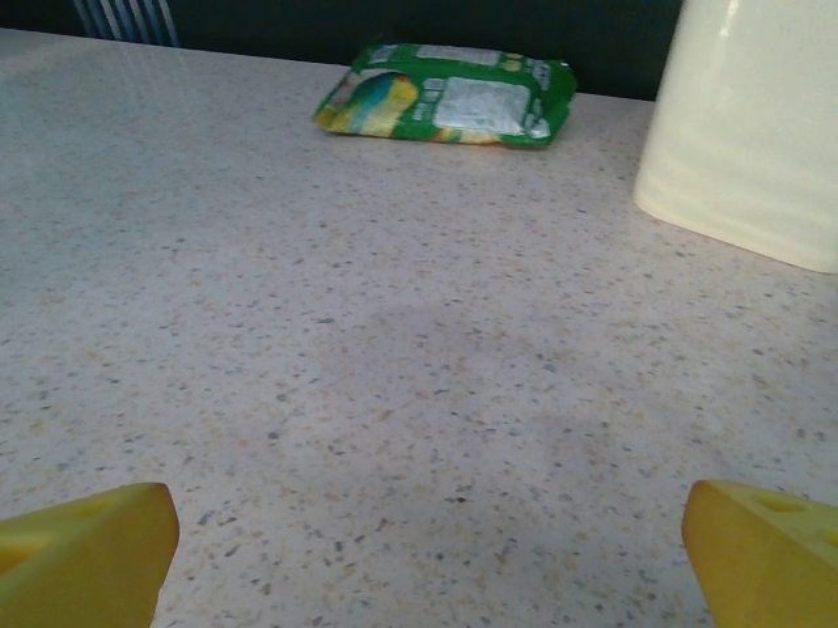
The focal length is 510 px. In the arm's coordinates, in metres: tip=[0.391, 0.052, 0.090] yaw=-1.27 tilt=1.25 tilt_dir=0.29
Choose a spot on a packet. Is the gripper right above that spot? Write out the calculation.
Packet: pixel (445, 96)
Spot straight below the gripper: below the image
Error right in the image ≈ 0.016 m
Error up in the image ≈ 0.312 m
Image right, in the arm's axes = (cos(yaw), sin(yaw)) = (cos(-1.27), sin(-1.27)) = (0.296, -0.955)
Image up, in the arm's axes = (-sin(yaw), cos(yaw)) = (0.955, 0.296)
Move = error right × image right + error up × image up = 0.016 × (0.296, -0.955) + 0.312 × (0.955, 0.296) = (0.303, 0.077) m
Goal = tip + move = (0.391, 0.052) + (0.303, 0.077) = (0.694, 0.129) m
Distance to move = √(0.303² + 0.077²) = 0.313 m
Lined up (within 0.02 m)? 0.313 ≥ 0.02, so no
